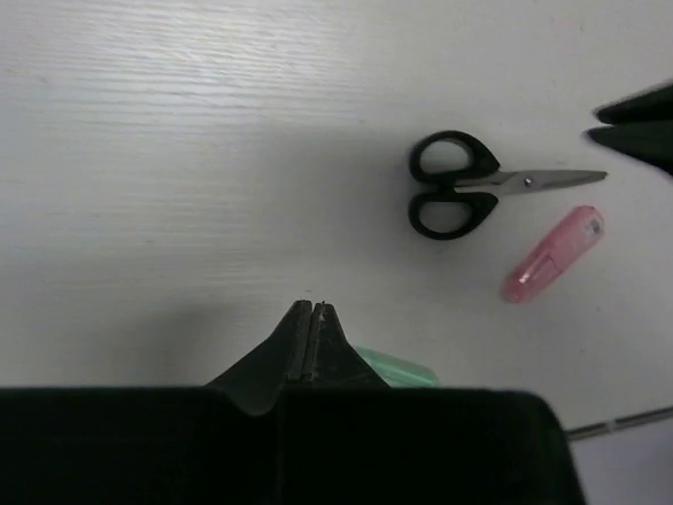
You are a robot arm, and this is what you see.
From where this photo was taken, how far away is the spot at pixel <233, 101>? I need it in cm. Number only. 22.4
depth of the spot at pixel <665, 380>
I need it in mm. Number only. 390
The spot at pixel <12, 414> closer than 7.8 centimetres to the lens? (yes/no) Yes.
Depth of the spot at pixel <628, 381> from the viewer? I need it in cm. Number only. 37.3
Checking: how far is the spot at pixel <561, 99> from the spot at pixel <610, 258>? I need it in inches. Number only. 5.0
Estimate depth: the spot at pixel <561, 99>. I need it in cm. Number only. 29.3
